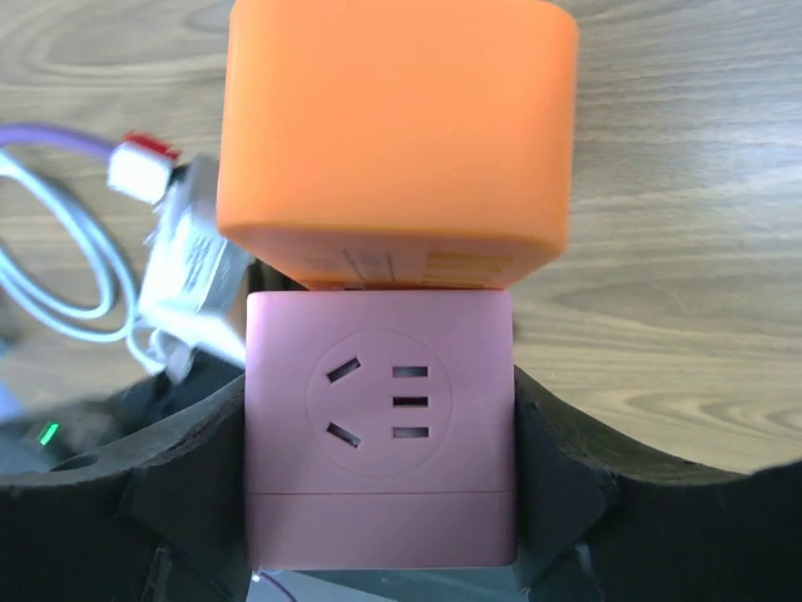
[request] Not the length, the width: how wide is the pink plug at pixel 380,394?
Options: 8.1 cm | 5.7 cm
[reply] 5.7 cm
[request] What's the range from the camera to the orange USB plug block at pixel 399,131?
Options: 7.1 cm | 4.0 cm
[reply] 7.1 cm
